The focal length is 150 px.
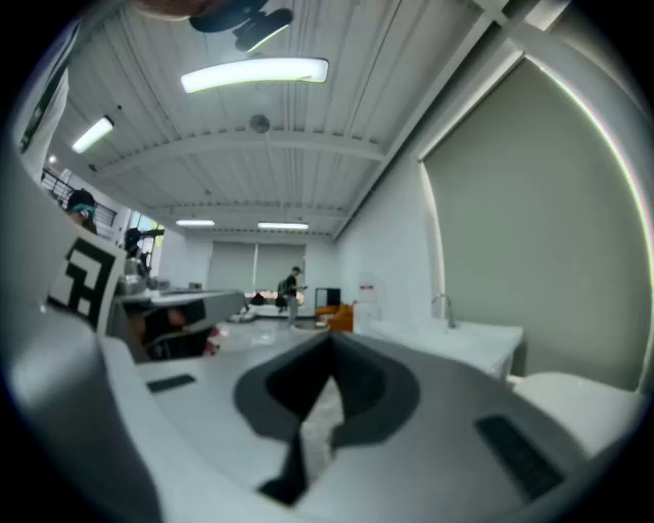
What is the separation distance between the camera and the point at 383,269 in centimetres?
214.6

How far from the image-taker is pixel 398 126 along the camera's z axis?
134.1cm

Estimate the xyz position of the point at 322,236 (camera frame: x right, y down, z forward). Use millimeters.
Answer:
(-267, -778, 5303)

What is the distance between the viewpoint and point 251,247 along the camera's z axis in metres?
4.851

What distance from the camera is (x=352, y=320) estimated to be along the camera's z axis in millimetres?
2670

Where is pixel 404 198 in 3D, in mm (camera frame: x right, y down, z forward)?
(887, -720, 1666)

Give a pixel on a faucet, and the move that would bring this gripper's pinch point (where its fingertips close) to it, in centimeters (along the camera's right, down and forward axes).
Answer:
(452, 322), offset (90.8, 41.8, 80.3)

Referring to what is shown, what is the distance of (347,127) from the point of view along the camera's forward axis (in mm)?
1493

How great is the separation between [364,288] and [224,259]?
4.771 m

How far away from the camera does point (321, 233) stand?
5279 millimetres

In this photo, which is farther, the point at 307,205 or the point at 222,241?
the point at 222,241

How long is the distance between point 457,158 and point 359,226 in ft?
7.555

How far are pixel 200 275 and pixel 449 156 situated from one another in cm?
668.4

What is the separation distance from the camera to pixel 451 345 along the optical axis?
24.14 inches

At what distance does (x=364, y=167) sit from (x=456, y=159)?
55.58 inches

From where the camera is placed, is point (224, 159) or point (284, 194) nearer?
point (224, 159)

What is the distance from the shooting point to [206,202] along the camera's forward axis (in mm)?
3001

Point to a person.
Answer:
(293, 291)

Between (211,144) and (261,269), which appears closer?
(211,144)
